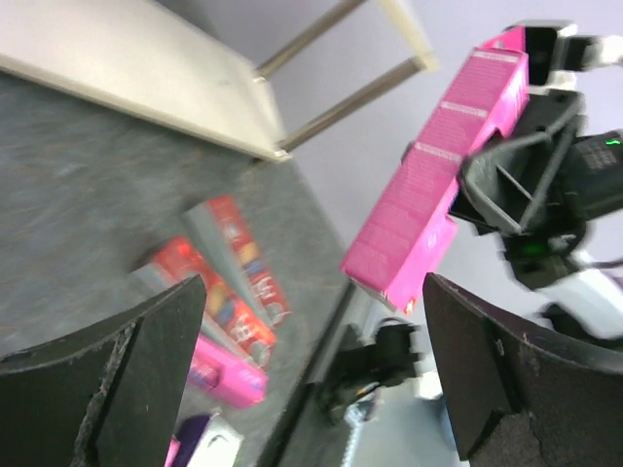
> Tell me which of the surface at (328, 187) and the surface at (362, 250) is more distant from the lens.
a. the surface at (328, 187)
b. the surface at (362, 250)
a.
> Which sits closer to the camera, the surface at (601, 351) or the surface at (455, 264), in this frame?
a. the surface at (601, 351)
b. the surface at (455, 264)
a.
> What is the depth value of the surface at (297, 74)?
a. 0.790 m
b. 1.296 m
a.
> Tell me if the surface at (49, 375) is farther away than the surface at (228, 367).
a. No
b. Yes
a.
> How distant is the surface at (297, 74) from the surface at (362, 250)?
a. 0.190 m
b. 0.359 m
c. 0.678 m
c.
